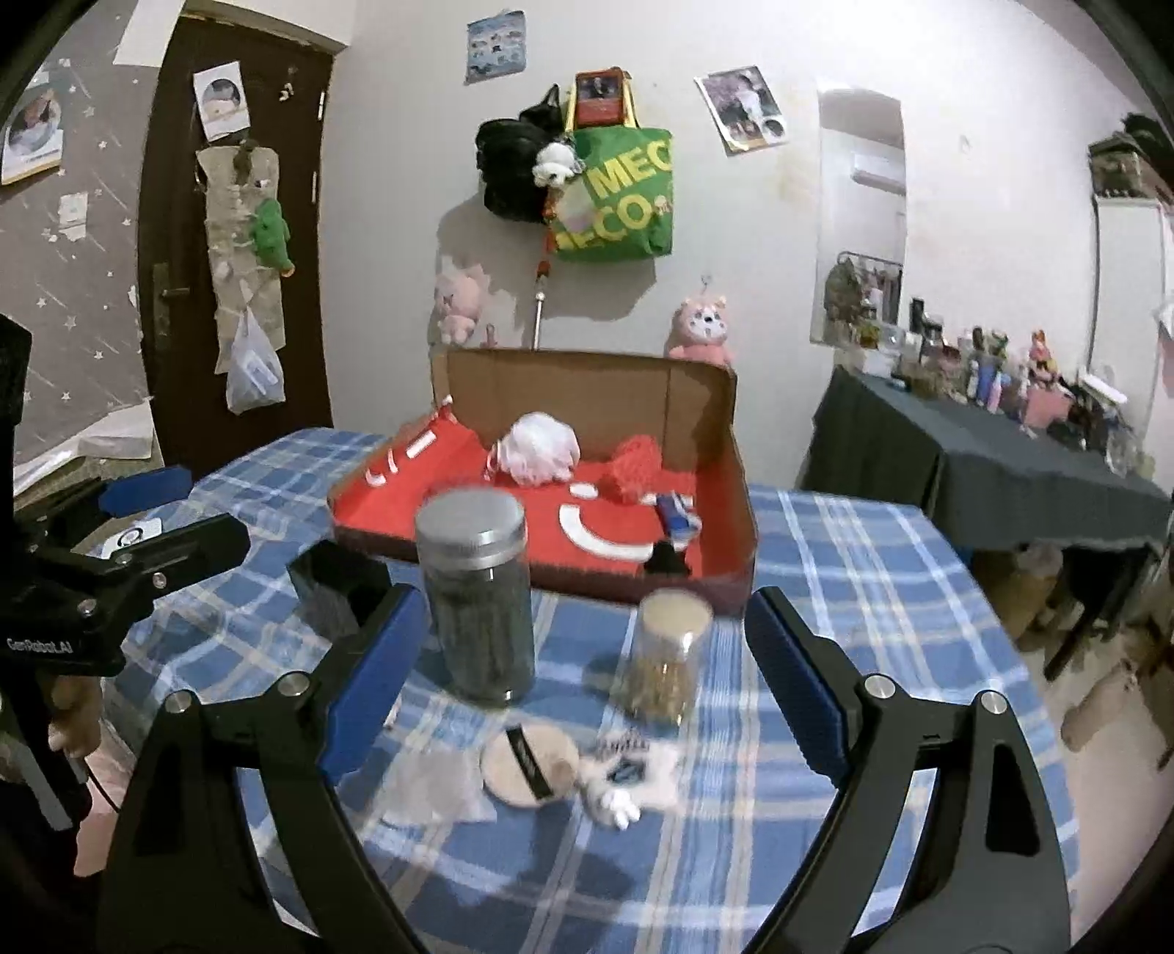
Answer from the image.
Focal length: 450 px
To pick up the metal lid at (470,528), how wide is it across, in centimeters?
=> 5.3
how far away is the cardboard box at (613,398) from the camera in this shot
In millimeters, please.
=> 530
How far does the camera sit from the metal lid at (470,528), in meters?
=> 0.204
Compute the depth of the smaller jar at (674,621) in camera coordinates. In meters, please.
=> 0.218
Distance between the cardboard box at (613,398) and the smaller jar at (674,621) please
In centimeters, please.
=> 35.0
